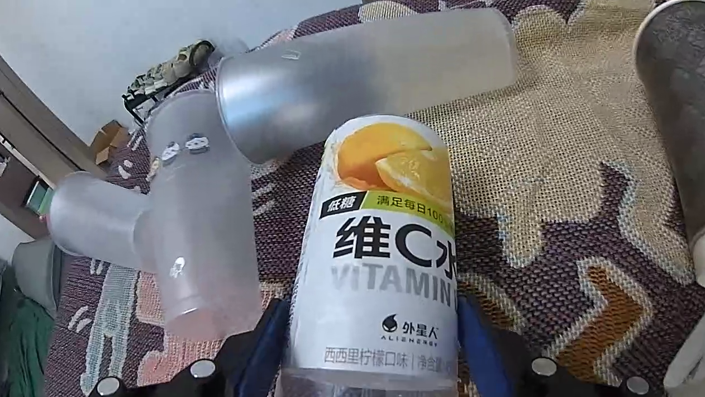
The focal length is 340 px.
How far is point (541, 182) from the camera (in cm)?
16.7
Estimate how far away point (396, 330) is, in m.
0.09
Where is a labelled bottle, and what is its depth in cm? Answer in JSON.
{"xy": [369, 370], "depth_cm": 8.9}
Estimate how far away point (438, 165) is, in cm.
13.4
